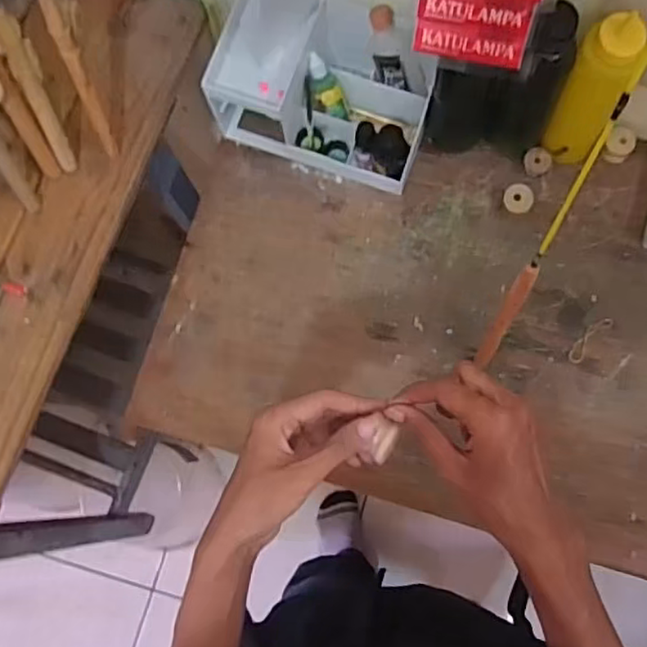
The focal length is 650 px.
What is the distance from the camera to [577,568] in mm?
401

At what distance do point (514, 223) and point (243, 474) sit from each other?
1.579ft

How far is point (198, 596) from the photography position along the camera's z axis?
0.42m

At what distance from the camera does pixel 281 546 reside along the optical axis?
1.34 meters

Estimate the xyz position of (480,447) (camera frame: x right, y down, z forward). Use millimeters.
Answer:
(102, 82, 402)

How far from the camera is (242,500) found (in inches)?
16.81

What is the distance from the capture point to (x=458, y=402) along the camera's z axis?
0.41 m

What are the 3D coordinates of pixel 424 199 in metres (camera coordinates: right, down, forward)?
(0.122, -0.136, 0.780)

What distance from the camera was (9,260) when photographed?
2.354ft

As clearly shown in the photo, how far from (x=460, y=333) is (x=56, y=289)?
1.440 ft

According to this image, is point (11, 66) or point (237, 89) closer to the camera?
point (11, 66)

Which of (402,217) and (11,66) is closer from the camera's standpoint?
(11,66)

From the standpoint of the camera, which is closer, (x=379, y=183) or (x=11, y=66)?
(x=11, y=66)

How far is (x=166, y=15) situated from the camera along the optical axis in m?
0.77

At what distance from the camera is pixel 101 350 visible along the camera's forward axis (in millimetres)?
1151

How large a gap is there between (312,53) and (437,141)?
17.4cm

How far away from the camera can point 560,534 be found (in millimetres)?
404

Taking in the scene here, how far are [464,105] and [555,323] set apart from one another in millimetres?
263

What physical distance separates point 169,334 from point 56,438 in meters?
0.51

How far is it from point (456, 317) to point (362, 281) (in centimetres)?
11.6

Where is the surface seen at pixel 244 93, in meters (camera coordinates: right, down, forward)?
(-0.080, -0.237, 0.748)
